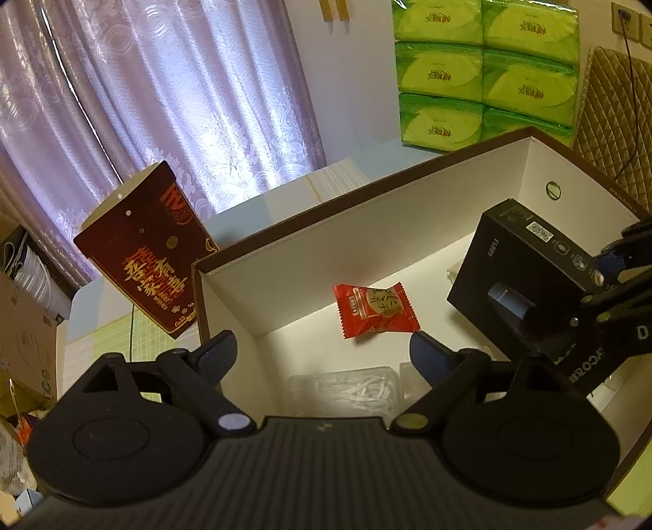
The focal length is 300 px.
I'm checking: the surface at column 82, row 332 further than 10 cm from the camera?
yes
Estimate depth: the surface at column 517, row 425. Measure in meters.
Close to 0.050 m.
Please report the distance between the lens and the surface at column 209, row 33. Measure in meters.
Looks like 0.806 m.
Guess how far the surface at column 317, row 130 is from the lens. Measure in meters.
It's 1.219 m away.
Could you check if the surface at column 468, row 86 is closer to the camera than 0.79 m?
yes
